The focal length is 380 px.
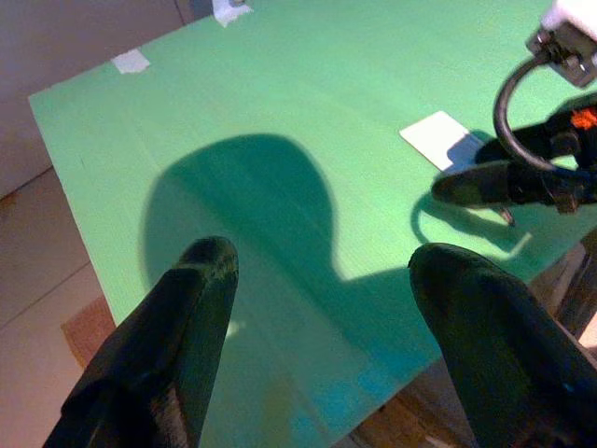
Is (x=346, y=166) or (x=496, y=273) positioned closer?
(x=496, y=273)

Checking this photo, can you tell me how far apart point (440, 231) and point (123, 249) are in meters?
0.250

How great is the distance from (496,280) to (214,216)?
26.2cm

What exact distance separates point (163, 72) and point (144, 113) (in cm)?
6.4

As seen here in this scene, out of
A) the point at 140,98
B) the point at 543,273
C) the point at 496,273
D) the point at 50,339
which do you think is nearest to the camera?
the point at 496,273

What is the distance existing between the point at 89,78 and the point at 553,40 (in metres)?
0.450

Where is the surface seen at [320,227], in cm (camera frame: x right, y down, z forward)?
(1.4, 0.0, 29.5)

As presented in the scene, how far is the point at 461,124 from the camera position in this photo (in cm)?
33.5

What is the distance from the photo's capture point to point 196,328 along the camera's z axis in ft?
0.226

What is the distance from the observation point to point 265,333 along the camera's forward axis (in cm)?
25.7

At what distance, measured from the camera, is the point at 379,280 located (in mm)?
269

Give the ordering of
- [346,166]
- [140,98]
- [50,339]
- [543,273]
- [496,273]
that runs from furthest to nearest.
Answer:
1. [50,339]
2. [140,98]
3. [346,166]
4. [543,273]
5. [496,273]

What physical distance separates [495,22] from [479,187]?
274 millimetres

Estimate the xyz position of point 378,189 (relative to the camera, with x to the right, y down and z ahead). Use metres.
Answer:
(0.062, -0.031, 0.308)

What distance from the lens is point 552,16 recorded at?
15.3 cm

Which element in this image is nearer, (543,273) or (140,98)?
(543,273)

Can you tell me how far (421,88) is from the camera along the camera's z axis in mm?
361

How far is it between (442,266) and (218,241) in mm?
57

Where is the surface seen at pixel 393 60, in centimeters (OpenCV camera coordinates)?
(9.3, -17.2, 38.5)

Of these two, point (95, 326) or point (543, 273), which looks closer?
point (543, 273)

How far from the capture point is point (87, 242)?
0.310m

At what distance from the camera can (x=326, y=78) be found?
379mm

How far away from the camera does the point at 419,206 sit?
0.296 metres
